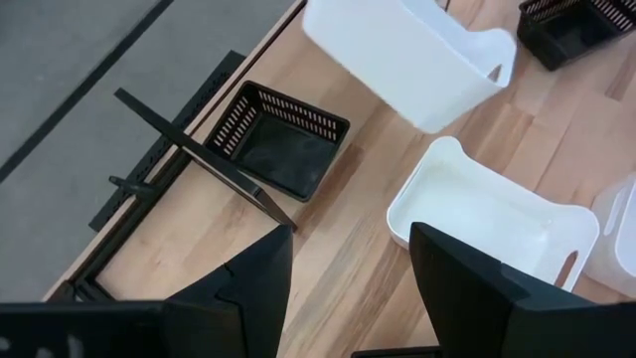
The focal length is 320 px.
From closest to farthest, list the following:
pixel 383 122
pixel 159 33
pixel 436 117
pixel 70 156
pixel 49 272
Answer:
pixel 436 117 → pixel 383 122 → pixel 49 272 → pixel 70 156 → pixel 159 33

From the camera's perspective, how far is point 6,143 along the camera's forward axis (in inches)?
64.19

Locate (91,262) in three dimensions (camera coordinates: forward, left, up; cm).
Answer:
(45.9, 33.0, -11.5)

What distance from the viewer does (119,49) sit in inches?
68.57

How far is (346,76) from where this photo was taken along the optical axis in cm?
48.2

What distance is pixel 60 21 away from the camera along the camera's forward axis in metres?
1.858

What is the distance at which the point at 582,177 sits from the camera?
17.07 inches

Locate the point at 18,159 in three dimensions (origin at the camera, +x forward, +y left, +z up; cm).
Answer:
(159.2, 151.3, 11.3)

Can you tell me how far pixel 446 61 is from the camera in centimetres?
25.0

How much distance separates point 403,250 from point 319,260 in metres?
0.114

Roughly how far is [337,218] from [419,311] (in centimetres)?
15.9

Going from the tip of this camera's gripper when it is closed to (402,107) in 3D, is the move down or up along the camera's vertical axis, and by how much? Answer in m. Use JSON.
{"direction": "up", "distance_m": 0.089}

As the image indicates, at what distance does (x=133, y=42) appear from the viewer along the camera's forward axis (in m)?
1.744

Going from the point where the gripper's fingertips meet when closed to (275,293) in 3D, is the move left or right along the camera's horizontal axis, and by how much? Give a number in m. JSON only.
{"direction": "left", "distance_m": 0.022}

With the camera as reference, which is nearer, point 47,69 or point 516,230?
point 516,230

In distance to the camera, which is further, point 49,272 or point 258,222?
point 49,272

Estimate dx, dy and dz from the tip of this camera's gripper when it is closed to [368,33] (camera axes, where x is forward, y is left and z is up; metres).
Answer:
(0.168, -0.031, 0.148)

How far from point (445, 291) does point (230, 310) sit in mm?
55

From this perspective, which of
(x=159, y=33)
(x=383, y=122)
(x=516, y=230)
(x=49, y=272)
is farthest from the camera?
(x=159, y=33)

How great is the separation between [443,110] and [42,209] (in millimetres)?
1869

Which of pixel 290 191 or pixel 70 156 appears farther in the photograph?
pixel 70 156

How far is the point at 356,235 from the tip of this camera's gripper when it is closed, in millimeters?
339

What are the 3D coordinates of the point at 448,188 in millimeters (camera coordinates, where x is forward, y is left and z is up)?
(446, -177, -9)

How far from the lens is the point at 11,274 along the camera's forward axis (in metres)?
1.401

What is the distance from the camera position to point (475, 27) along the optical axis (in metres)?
0.529

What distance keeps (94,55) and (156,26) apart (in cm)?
37.2

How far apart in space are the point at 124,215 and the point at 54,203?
4.594 feet
